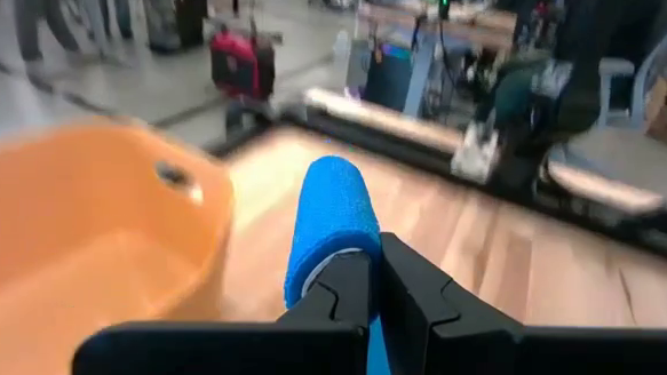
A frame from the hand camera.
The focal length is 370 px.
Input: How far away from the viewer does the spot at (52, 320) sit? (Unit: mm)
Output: 290 millimetres
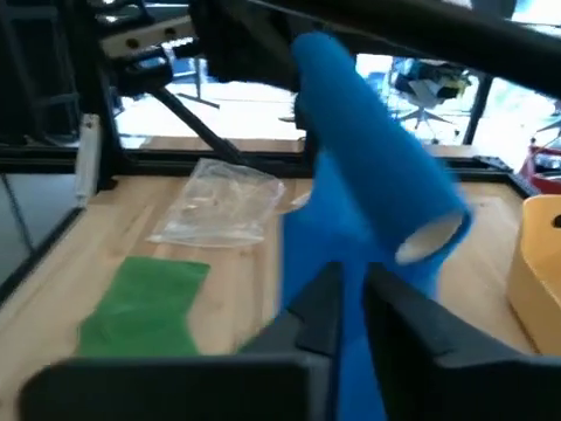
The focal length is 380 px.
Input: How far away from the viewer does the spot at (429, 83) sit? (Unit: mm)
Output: 2854 millimetres
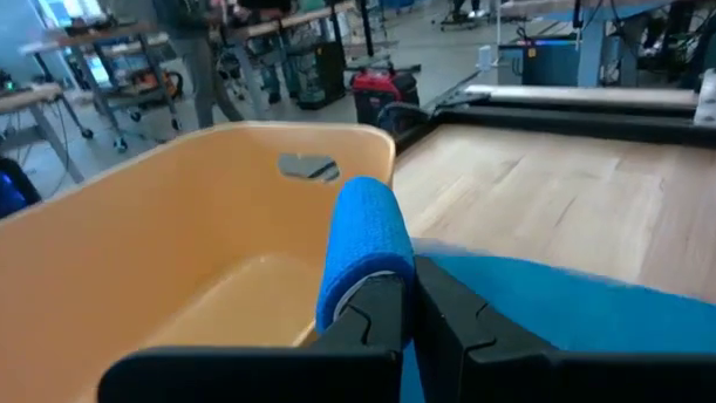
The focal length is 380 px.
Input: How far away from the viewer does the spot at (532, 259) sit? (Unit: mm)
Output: 285 millimetres
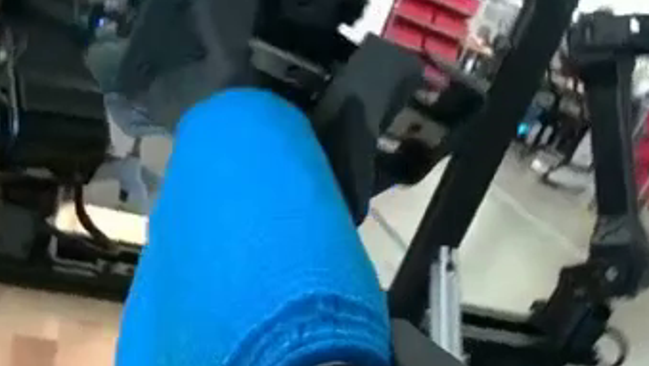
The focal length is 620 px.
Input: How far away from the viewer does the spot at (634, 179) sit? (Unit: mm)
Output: 702 millimetres
